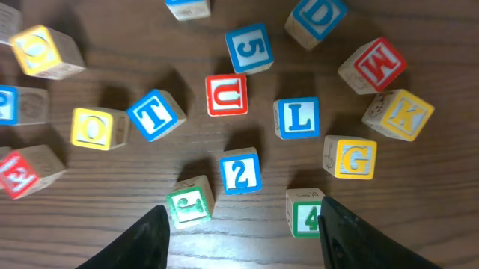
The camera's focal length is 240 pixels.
Tell me the gap between the fingertips and the block at 250,49. No need to be exact.
Answer: Around 5 inches
Compute the x-y correction (gripper frame, no approach) needed to point the gripper at the cube at 46,48. No need to be exact.
Answer: 6 inches left, 2 inches up
How far forward of the tool tip is the cube at 46,48, along the tool axis? No need to be exact.
Answer: Around 5 inches
